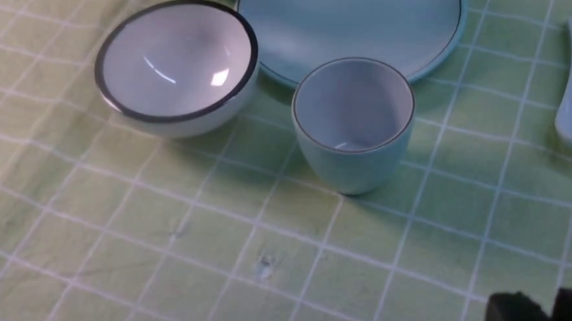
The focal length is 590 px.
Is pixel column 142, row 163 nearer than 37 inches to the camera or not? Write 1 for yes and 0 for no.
1
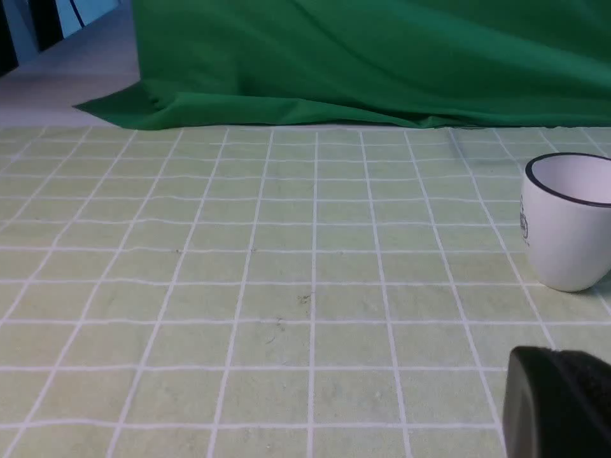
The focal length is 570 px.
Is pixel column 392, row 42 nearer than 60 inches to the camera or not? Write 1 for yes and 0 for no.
1
